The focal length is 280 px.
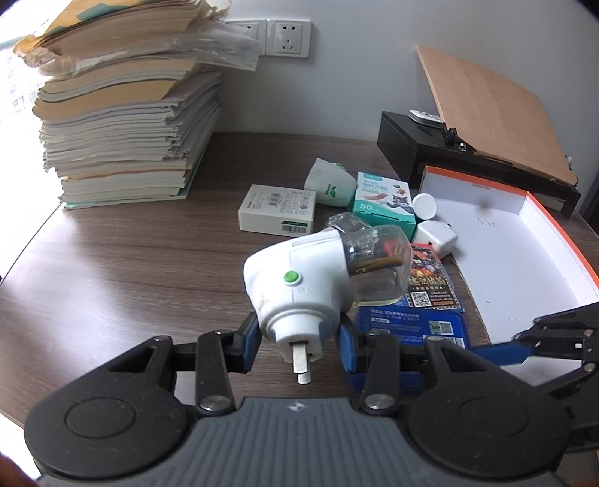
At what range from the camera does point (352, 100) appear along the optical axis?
0.50m

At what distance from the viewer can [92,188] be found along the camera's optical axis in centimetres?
29.6

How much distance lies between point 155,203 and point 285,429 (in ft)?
1.12

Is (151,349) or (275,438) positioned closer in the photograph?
(275,438)

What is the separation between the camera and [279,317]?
12.3 centimetres

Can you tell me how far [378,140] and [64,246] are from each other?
57.2 centimetres

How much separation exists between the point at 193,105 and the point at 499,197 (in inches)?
19.04

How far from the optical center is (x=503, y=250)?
11.97 inches

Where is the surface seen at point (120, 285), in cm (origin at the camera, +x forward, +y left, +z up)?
(22.2, 16.7, -2.7)

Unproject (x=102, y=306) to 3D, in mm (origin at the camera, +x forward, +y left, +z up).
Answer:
(201, 176, -45)

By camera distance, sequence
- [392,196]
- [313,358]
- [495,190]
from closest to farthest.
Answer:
1. [313,358]
2. [392,196]
3. [495,190]

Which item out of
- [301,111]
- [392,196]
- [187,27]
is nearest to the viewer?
[187,27]

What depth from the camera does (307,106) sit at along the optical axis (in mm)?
508

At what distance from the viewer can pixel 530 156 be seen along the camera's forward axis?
35.2cm

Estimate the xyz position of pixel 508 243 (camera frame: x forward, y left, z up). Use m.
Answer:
(0.316, -0.297, 0.018)

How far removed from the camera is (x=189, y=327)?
0.658 feet

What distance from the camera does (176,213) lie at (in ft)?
1.01

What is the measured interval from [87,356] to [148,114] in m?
0.25

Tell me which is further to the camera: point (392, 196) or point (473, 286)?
point (392, 196)

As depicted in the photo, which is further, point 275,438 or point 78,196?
point 78,196

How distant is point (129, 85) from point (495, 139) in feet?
1.78

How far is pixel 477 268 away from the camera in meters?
0.27

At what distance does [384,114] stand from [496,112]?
23.4 centimetres
